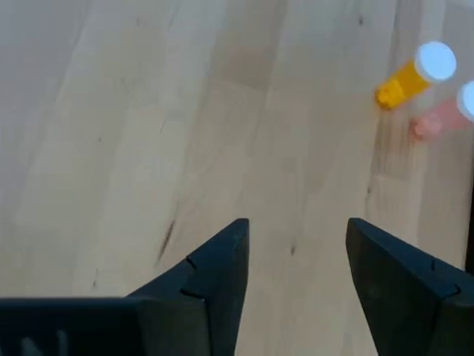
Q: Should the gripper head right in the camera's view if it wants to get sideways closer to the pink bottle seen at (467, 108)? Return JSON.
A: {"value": "yes"}
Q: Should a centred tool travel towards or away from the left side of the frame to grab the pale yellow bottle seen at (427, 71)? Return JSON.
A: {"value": "away from"}
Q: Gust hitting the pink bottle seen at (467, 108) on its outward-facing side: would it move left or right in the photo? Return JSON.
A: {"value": "left"}
